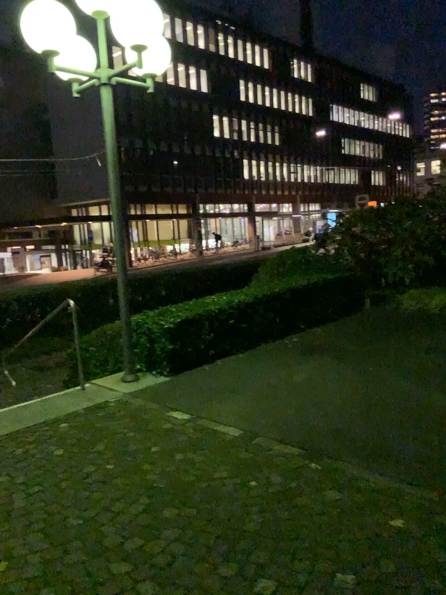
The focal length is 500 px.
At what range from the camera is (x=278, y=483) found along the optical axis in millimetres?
3014

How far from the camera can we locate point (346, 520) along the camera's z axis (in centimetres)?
256

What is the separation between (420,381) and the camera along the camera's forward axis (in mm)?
4848

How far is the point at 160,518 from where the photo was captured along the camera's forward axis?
2.71 m

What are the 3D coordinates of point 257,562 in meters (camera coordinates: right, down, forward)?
(0.17, 1.25, 2.29)

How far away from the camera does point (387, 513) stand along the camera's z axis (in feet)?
8.54

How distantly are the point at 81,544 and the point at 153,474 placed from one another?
0.77 m

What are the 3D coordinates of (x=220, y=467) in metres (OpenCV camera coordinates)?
(-0.01, 1.17, 3.29)

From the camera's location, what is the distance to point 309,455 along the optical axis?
3369 mm

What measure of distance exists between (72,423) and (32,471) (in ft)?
2.89

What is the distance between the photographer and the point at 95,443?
381 cm

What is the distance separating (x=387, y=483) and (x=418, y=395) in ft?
5.68

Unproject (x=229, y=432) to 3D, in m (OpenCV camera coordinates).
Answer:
(0.06, 1.10, 3.88)

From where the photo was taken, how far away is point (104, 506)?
9.46 ft

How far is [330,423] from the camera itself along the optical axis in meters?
3.93
